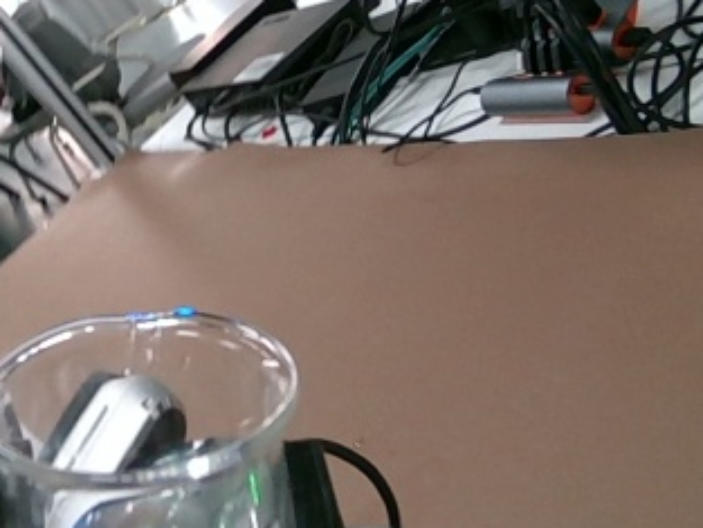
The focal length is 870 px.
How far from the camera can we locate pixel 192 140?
1.09 meters

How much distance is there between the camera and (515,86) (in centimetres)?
72.3

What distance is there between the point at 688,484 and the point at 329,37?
2.576ft

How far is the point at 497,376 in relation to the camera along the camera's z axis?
51.0 cm

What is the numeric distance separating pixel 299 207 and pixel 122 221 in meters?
0.34

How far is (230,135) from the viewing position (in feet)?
3.51

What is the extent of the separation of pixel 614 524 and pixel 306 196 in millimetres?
476

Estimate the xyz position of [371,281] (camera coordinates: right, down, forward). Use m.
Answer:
(0.013, 0.012, 0.653)

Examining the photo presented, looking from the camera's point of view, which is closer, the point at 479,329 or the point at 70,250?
the point at 479,329

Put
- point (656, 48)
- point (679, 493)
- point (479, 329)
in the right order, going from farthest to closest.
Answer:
point (656, 48)
point (479, 329)
point (679, 493)

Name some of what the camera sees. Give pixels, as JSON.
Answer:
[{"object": "glass cup", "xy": [142, 488]}]

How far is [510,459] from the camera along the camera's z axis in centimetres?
46.1

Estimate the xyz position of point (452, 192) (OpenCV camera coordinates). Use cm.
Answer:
(7.5, -5.6, 68.4)

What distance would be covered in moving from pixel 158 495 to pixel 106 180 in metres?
1.17

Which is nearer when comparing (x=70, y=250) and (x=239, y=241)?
(x=239, y=241)

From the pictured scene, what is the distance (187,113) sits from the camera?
49.12 inches

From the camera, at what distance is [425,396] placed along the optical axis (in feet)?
1.74

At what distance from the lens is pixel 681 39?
686 mm
